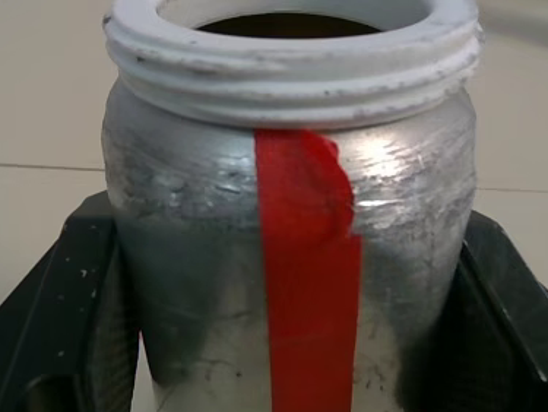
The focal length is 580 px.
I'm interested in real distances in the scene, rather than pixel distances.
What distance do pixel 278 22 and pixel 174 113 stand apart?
27 millimetres

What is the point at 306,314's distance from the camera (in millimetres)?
62

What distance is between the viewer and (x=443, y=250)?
0.065m

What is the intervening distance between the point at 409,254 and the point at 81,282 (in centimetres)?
3.6

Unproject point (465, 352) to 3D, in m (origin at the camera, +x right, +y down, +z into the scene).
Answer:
(0.022, 0.017, 0.069)

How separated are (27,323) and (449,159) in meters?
0.048

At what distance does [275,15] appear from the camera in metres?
0.077

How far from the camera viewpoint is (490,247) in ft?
0.237

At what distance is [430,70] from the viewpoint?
0.058 m

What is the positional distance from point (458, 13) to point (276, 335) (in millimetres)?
40

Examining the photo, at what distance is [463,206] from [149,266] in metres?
0.036

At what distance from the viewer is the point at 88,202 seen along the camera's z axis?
7.6 cm

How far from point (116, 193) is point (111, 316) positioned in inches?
0.55

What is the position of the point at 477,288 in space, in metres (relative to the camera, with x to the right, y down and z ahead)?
(0.023, 0.009, 0.068)

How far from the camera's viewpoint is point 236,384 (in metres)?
0.069

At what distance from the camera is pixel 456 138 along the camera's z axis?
0.063 m

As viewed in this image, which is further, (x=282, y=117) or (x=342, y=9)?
(x=342, y=9)

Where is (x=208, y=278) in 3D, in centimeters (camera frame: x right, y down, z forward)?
(-0.7, 0.8, 6.2)

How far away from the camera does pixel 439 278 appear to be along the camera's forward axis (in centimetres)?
6.7
